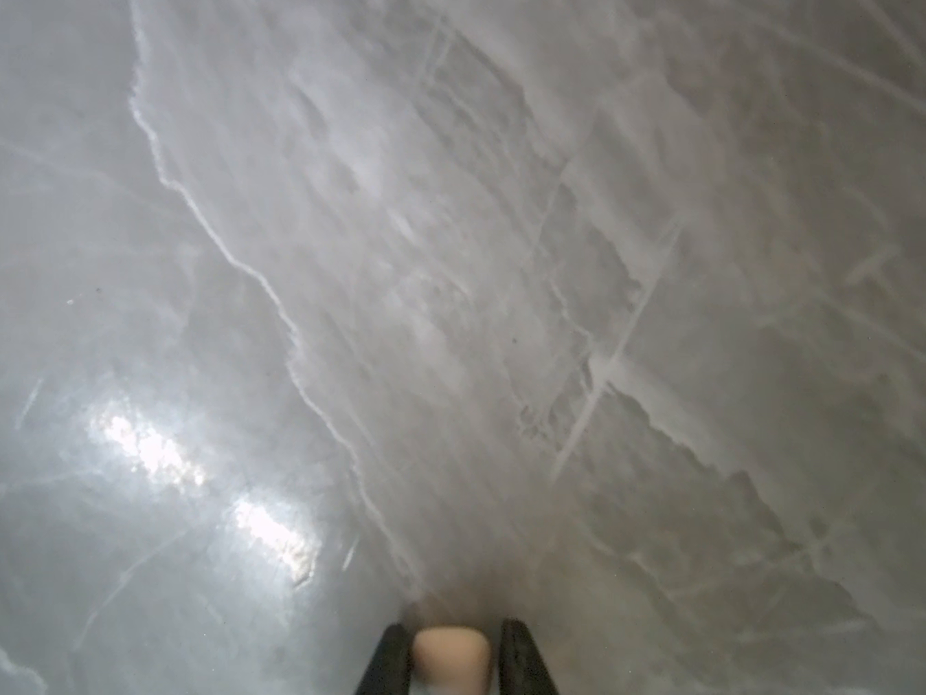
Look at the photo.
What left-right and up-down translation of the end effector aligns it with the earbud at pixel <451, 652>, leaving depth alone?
Translate 0.0 in right and 0.1 in up.
